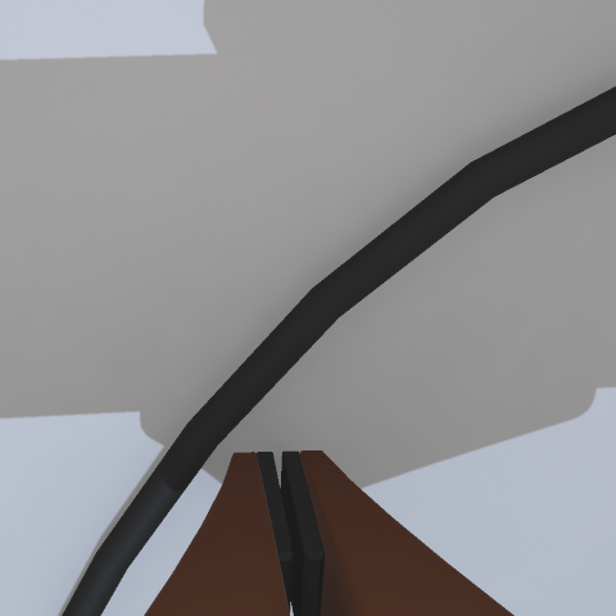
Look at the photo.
Projected onto the approach axis, the distance from the fingertips to the spot at column 395, row 94 comes to 0.5 cm.
The forward distance from the fingertips along the gripper's pointing direction to the spot at column 535, row 96 is 0.6 cm.
The in-plane displacement between the gripper axis and the spot at column 395, row 94 amounts to 1.1 cm right and 4.6 cm up.
For the TCP to aim directly at the spot at column 589, row 306, the required in-plane correction is 3.7 cm right and 2.2 cm up.
